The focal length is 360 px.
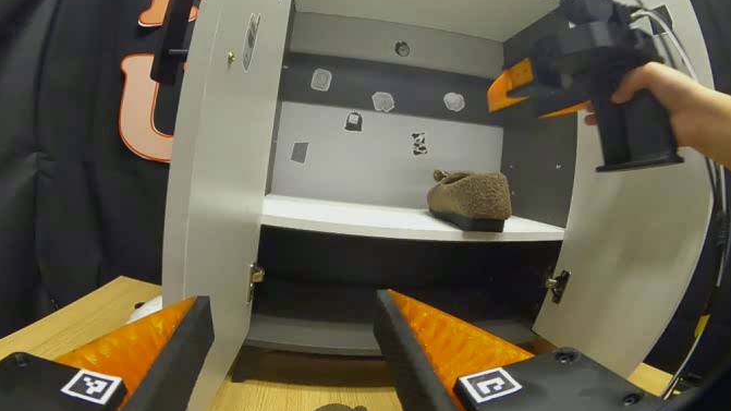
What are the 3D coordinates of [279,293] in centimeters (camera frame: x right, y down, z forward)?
(-15.2, 19.2, 62.4)

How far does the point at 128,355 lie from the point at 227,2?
0.731 feet

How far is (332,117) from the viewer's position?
2.582 feet

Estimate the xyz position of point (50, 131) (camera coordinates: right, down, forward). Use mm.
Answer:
(-860, -189, 652)

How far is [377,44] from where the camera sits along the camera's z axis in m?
0.773

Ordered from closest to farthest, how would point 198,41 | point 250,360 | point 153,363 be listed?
point 153,363 → point 198,41 → point 250,360

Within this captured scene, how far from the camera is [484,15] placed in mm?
695

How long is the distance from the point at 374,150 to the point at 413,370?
743 mm

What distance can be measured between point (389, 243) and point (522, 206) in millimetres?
311

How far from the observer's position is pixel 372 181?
83.2 cm

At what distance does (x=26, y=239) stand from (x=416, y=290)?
3.397ft

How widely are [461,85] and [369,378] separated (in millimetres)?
775

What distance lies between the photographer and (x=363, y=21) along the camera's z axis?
2.475 ft

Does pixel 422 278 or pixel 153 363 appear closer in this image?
pixel 153 363

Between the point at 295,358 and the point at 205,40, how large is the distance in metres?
0.613

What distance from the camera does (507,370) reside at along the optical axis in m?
0.087

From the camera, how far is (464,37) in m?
0.810

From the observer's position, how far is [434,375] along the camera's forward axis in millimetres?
99

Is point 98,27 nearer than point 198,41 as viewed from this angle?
No

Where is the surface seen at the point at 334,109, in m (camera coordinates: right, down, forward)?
(-0.068, -0.253, 0.785)

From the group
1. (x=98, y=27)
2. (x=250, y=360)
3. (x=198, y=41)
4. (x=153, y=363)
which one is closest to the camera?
(x=153, y=363)

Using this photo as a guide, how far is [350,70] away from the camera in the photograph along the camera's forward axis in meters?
0.773
